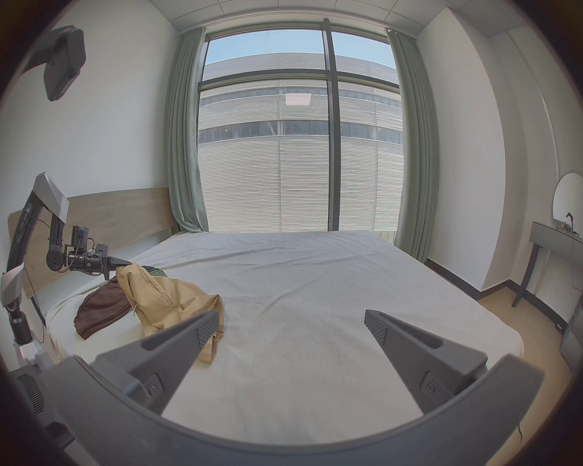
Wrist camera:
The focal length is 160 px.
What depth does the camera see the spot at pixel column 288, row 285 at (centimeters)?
62.9 centimeters or so.
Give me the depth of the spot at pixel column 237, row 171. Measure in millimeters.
1457 millimeters from the camera.
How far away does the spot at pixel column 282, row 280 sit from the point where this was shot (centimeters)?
Estimated at 66.7 centimeters.
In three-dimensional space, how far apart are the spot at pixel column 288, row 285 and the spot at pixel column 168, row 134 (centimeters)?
The distance is about 173.3 centimeters.
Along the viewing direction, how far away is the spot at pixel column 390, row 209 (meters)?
Roughly 1.489 meters.
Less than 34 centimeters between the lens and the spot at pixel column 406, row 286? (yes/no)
no
